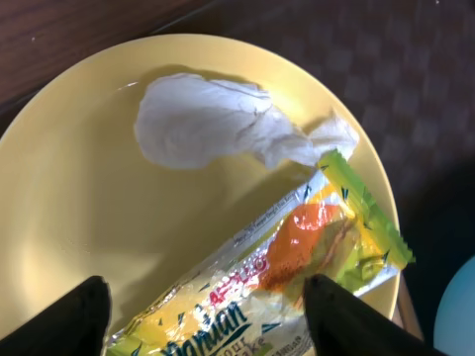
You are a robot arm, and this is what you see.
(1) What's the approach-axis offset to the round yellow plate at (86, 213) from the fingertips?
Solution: 6.4 cm
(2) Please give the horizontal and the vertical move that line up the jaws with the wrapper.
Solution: 1.0 cm to the right, 3.4 cm down
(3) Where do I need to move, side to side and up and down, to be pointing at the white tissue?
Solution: 0.2 cm to the right, 3.3 cm up
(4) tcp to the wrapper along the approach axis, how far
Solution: 2.2 cm
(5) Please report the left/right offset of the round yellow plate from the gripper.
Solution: 5.8 cm to the left
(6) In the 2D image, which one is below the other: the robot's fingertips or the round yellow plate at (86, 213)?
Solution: The robot's fingertips
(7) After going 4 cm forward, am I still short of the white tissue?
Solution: Yes
